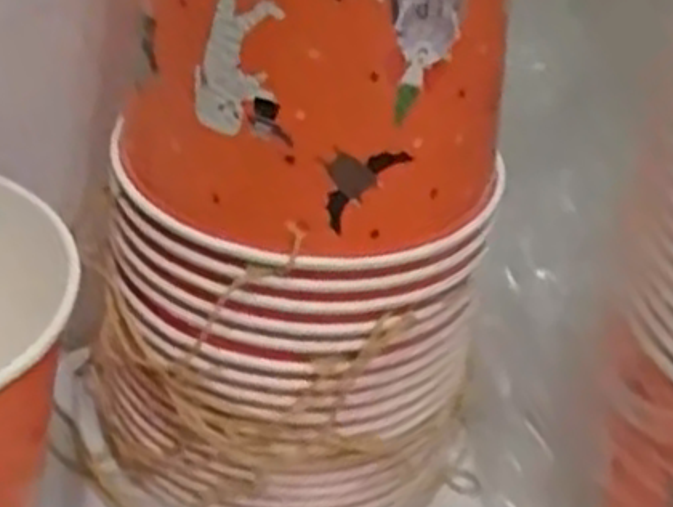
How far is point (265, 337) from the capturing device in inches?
17.01

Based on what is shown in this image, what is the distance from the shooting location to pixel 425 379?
0.472 meters

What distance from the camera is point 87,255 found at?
47.9 centimetres

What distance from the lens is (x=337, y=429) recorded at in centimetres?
46.4

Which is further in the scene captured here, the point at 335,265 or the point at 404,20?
the point at 335,265

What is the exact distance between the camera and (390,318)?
43.4 cm

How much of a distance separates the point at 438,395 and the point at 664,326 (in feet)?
0.361

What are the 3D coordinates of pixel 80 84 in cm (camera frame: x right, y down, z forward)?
(-11.8, -7.8, 51.7)

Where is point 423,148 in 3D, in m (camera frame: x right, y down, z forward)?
(0.031, -0.038, 0.407)

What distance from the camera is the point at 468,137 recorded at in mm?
425

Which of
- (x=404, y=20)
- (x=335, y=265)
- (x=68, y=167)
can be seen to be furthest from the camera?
(x=68, y=167)

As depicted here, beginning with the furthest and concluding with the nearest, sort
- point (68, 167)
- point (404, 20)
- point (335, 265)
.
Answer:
1. point (68, 167)
2. point (335, 265)
3. point (404, 20)

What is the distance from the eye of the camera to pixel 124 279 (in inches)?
18.31

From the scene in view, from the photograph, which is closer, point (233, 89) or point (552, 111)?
point (233, 89)

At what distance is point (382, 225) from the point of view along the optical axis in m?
0.415

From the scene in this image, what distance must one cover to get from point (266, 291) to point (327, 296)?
2.3 cm

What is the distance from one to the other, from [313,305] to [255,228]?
3.8cm

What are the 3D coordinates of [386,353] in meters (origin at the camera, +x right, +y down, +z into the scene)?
(0.019, 0.038, 0.442)

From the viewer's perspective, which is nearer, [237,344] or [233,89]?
[233,89]

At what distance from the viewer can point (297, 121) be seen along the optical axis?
391 millimetres

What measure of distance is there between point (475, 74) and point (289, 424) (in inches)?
6.12

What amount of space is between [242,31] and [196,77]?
0.027 m

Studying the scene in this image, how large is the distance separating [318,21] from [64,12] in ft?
0.526
